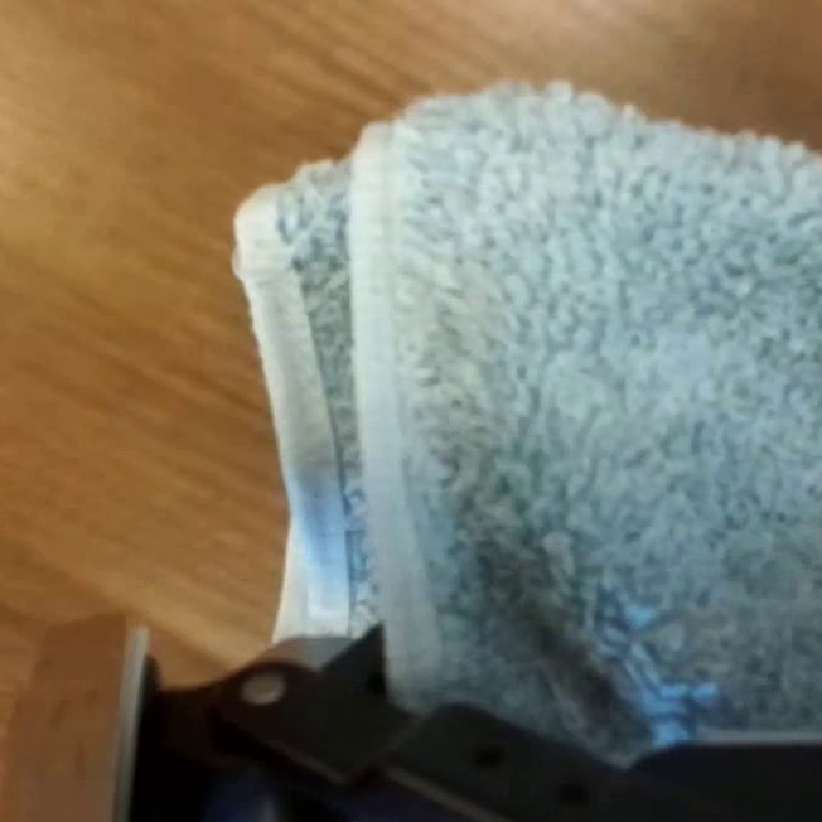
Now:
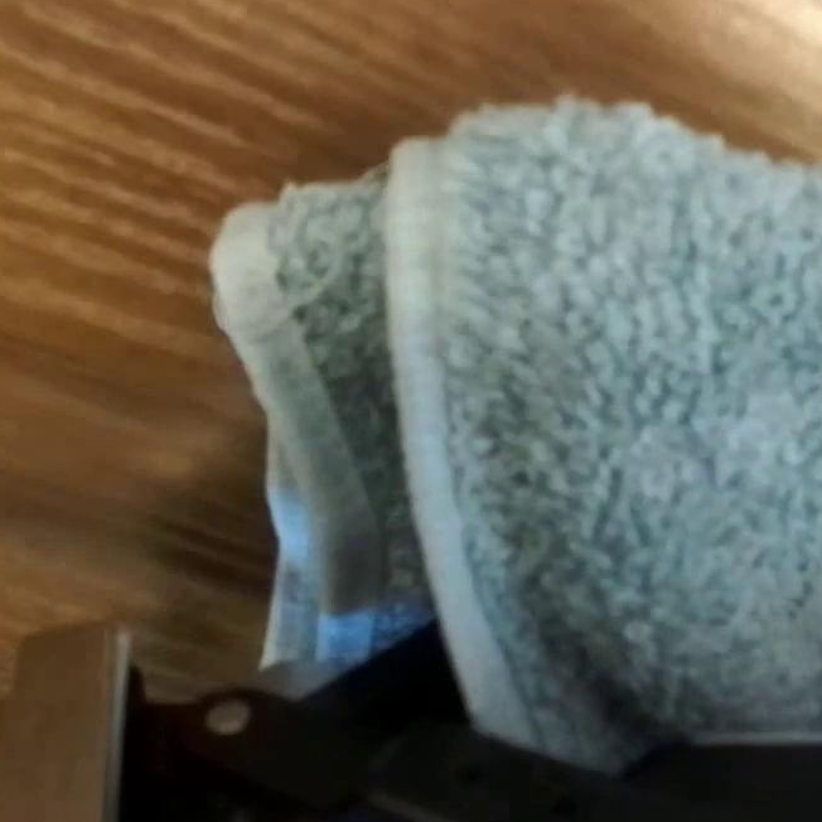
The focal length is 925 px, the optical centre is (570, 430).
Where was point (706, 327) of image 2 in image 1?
moved
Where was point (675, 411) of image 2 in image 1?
moved
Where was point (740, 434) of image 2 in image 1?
moved
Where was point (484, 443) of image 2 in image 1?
moved
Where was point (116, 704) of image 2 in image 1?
on the gripper
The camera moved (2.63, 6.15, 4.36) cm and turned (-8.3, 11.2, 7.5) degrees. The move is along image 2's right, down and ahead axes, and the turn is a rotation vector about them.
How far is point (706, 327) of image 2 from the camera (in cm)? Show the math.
In image 1: it moved, so can't triangulate
Depth by eye ≈ 11.3 cm
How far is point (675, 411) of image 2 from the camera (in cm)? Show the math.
In image 1: it moved, so can't triangulate
Depth by eye ≈ 11.5 cm
